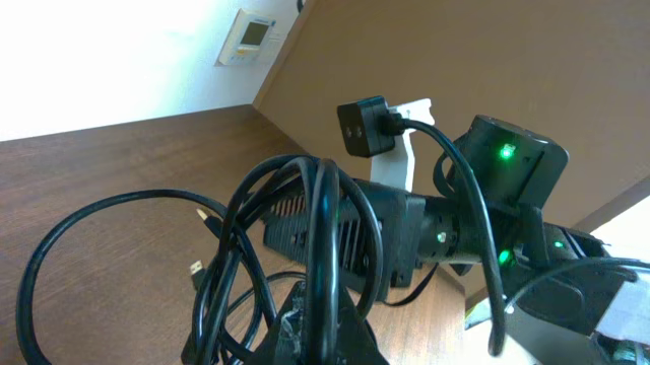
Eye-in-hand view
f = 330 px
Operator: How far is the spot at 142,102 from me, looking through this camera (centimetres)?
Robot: 62.2
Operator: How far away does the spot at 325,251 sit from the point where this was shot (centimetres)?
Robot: 7.5
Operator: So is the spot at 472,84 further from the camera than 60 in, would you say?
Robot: no
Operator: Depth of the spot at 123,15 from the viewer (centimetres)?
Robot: 47.3
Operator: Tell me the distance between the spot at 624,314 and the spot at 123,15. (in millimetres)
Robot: 650
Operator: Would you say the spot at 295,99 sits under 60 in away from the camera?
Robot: yes
